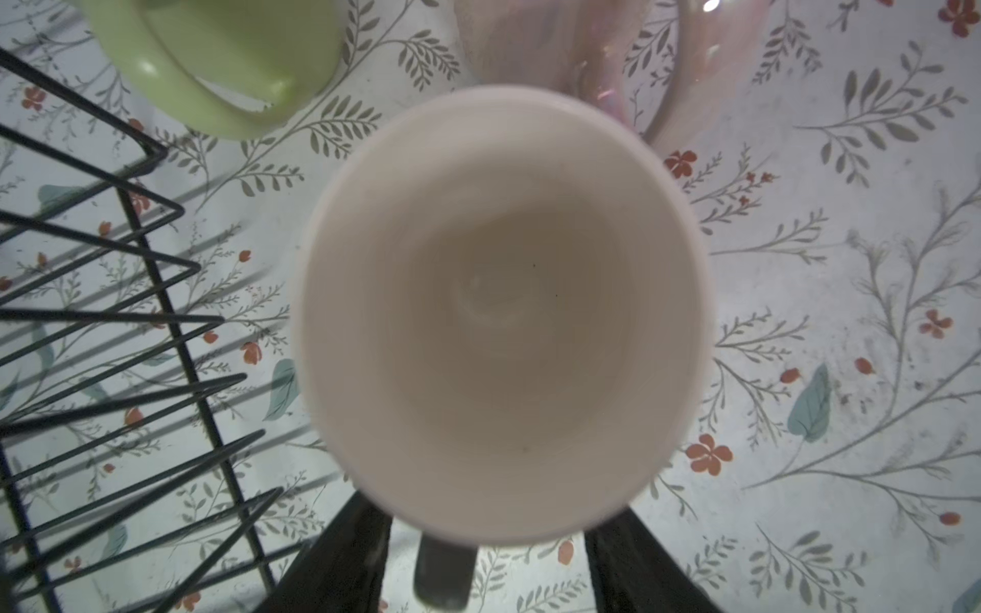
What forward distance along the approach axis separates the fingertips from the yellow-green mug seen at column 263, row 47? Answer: 91 mm.
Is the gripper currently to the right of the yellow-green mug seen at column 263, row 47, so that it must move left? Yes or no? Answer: Yes.
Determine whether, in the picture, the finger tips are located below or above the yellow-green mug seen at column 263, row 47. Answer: Below.
